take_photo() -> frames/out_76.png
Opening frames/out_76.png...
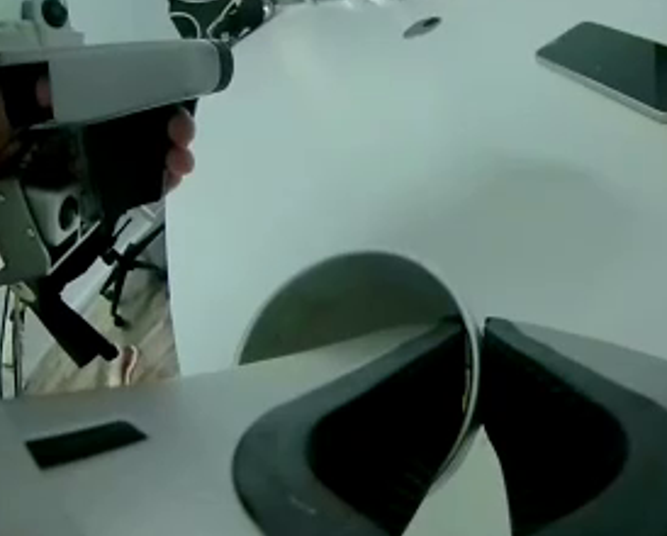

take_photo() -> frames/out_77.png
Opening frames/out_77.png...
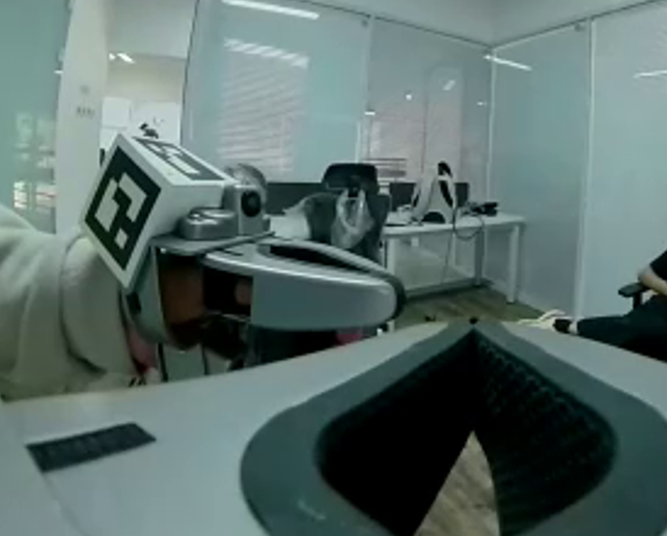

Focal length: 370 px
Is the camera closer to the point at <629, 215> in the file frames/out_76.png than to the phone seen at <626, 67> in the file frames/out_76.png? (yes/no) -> Yes.
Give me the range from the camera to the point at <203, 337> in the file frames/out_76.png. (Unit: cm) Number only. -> 36.9
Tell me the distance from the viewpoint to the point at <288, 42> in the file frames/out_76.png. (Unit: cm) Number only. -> 85.4
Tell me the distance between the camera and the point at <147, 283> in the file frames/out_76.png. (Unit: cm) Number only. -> 233.7
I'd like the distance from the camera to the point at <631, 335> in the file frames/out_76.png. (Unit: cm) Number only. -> 15.2
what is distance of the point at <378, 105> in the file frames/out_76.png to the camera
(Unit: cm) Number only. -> 41.2
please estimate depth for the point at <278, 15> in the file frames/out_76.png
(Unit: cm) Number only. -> 121.7
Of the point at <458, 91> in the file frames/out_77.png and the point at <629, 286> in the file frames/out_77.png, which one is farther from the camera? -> point at <458, 91> in the file frames/out_77.png
